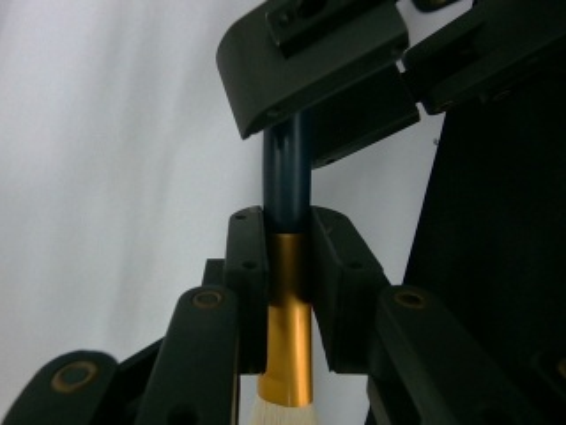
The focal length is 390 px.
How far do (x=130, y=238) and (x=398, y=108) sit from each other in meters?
0.128

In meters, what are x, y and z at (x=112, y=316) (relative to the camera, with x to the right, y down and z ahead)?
(-0.081, 0.049, 0.175)

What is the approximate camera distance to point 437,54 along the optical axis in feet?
0.378

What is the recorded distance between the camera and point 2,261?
0.527 ft

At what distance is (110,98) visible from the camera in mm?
168

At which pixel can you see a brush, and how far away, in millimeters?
(287,301), 90 millimeters

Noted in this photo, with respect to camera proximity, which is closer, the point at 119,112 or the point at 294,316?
the point at 294,316

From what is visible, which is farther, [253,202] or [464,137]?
[464,137]

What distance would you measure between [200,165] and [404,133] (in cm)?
10.9

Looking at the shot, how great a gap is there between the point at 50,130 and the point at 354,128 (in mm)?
132

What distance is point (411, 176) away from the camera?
0.695ft

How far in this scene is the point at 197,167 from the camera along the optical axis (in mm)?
181

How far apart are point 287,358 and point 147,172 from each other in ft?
0.385

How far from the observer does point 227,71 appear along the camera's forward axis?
100 millimetres

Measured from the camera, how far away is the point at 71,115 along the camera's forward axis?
6.46 inches

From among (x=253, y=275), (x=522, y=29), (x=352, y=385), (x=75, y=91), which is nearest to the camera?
(x=253, y=275)

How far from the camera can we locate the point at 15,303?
16.3 centimetres

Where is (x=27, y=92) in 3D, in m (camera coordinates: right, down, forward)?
(-0.112, -0.052, 0.159)
